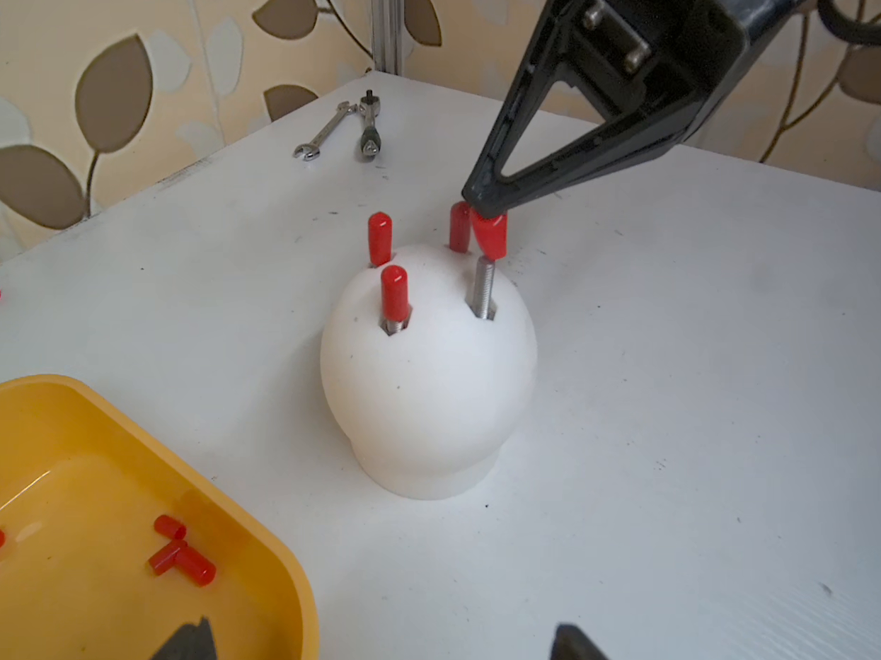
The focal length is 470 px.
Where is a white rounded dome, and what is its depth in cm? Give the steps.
Position in the image: (426, 400)
Edge pixels: (330, 316), (517, 420)
Apparent span = √((517 − 330)² + (420 − 316)²) = 214 px
Real span ≈ 10.4 cm
Distance = focal length × real span / apparent span = 470 × 10.4 / 214 = 22.8 cm
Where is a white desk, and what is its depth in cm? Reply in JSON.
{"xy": [732, 472], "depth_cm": 27.9}
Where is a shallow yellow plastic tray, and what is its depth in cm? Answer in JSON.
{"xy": [69, 547], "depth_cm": 26.9}
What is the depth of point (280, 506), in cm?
28.2
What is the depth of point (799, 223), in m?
0.427
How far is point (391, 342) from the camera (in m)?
0.213
